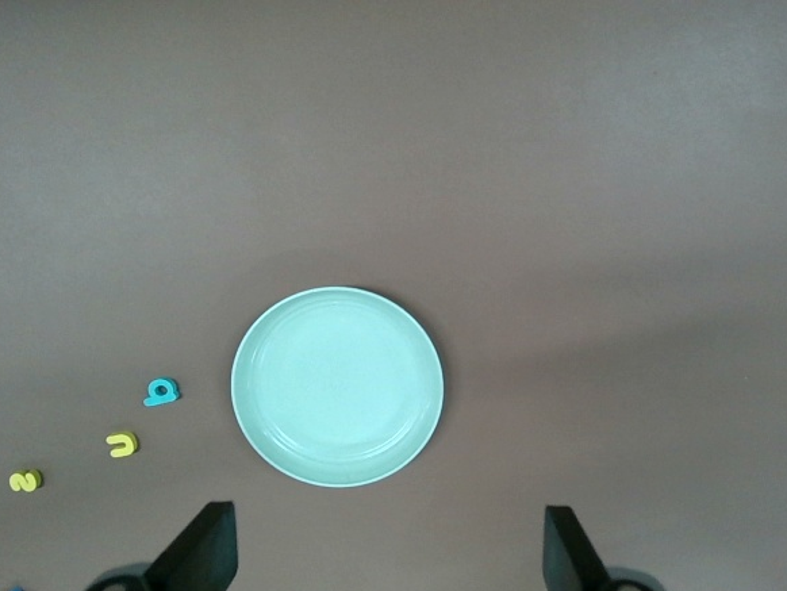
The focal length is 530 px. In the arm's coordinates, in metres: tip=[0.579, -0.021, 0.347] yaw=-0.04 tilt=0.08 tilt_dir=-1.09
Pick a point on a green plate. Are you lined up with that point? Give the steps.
Green plate: at (337, 386)
Going straight down, the gripper lands at: (399, 322)
Gap right in the picture: about -0.061 m
Gap up in the picture: about -0.065 m
Picture right, in the arm's axes = (cos(yaw), sin(yaw)) = (cos(-0.04), sin(-0.04)) = (0.999, -0.040)
Picture up, in the arm's axes = (-sin(yaw), cos(yaw)) = (0.040, 0.999)
Move = gap right * picture right + gap up * picture up = -0.061 * (0.999, -0.040) + (-0.065) * (0.040, 0.999) = (-0.064, -0.062) m
Target = tip + move = (0.579, -0.021) + (-0.064, -0.062) = (0.515, -0.083) m
Distance to move = sqrt((-0.064)^2 + (-0.062)^2) = 0.089 m
Lined up (within 0.02 m)? 0.089 >= 0.02, so no
